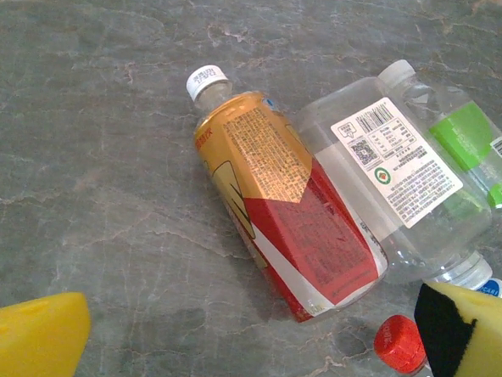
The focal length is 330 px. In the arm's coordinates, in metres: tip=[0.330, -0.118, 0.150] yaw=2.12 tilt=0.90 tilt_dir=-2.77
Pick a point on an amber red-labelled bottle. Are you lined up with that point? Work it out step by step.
Amber red-labelled bottle: pixel (289, 211)
Going straight down, the gripper lands at: (207, 318)
Error right in the picture ≈ 0.039 m
Error up in the picture ≈ 0.054 m
Picture right, in the arm's axes = (cos(yaw), sin(yaw)) = (cos(2.12), sin(2.12)) = (-0.522, 0.853)
Picture up, in the arm's axes = (-sin(yaw), cos(yaw)) = (-0.853, -0.522)
Move = error right × picture right + error up × picture up = 0.039 × (-0.522, 0.853) + 0.054 × (-0.853, -0.522) = (-0.066, 0.005) m
New position = tip + move = (0.330, -0.118) + (-0.066, 0.005) = (0.264, -0.113) m
Length of the move = √((-0.066)² + 0.005²) = 0.066 m
Lined up (within 0.02 m)? 0.066 ≥ 0.02, so no
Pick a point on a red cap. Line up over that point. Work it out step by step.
Red cap: pixel (399, 345)
Going straight down, the gripper lands at: (207, 318)
Error right in the picture ≈ 0.108 m
Error up in the picture ≈ -0.016 m
Picture right, in the arm's axes = (cos(yaw), sin(yaw)) = (cos(2.12), sin(2.12)) = (-0.522, 0.853)
Picture up, in the arm's axes = (-sin(yaw), cos(yaw)) = (-0.853, -0.522)
Move = error right × picture right + error up × picture up = 0.108 × (-0.522, 0.853) + (-0.016) × (-0.853, -0.522) = (-0.043, 0.100) m
New position = tip + move = (0.330, -0.118) + (-0.043, 0.100) = (0.287, -0.018) m
Length of the move = √((-0.043)² + 0.100²) = 0.109 m
Already lined up (within 0.02 m)? 0.109 ≥ 0.02, so no
